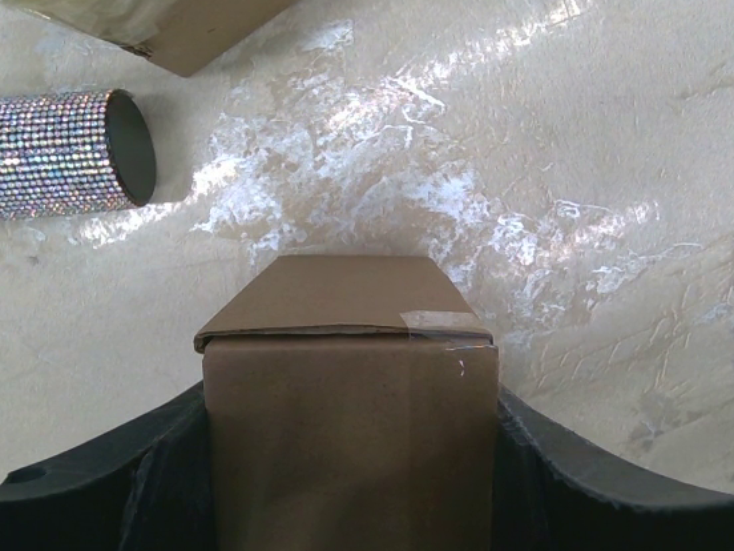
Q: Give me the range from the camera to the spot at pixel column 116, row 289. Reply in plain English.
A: From the viewpoint of this photo, the spot at pixel column 116, row 289 is 8.1 in away.
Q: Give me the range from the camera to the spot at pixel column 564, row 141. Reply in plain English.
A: From the viewpoint of this photo, the spot at pixel column 564, row 141 is 7.6 in away.
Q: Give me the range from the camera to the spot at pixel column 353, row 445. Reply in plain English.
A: From the viewpoint of this photo, the spot at pixel column 353, row 445 is 4.2 in away.
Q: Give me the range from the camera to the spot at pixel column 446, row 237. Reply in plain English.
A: From the viewpoint of this photo, the spot at pixel column 446, row 237 is 7.9 in away.
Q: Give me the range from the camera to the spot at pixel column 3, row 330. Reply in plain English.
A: From the viewpoint of this photo, the spot at pixel column 3, row 330 is 8.3 in away.
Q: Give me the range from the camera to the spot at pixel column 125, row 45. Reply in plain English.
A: From the viewpoint of this photo, the spot at pixel column 125, row 45 is 5.4 in away.
